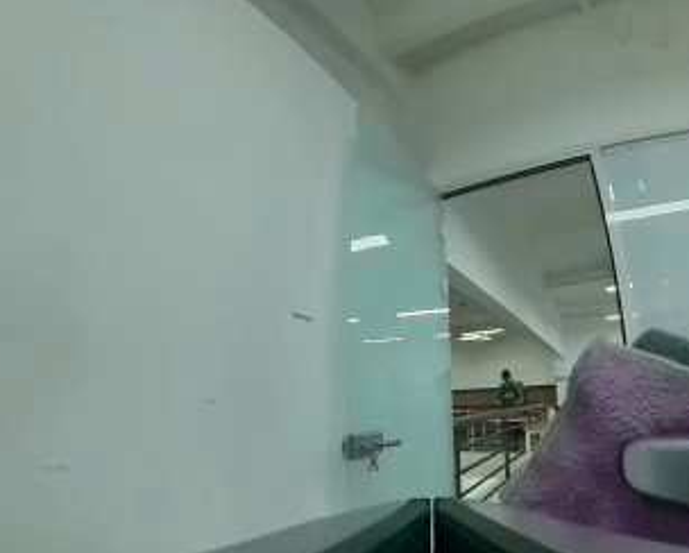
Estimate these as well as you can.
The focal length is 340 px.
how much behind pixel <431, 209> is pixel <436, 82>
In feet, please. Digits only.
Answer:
1.6
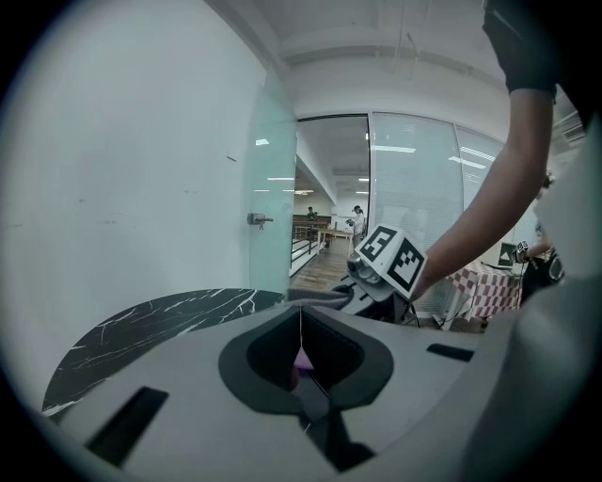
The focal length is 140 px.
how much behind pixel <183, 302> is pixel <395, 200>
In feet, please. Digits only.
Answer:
3.1
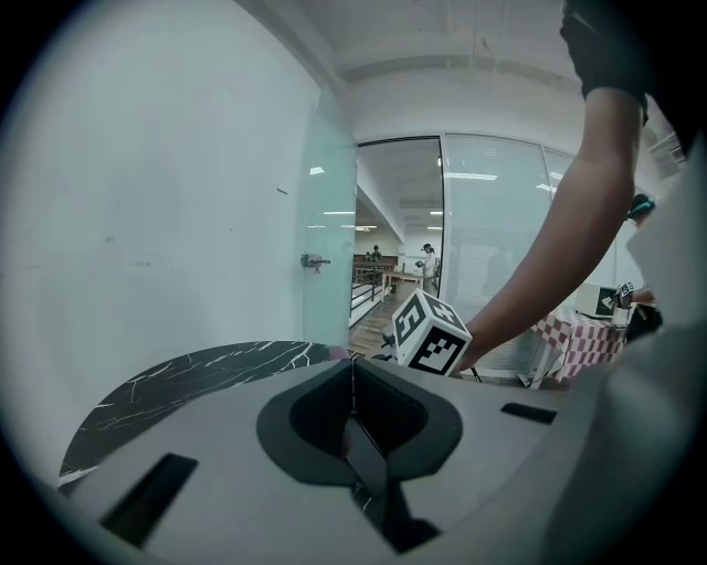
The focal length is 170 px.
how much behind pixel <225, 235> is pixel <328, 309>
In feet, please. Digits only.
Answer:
2.7
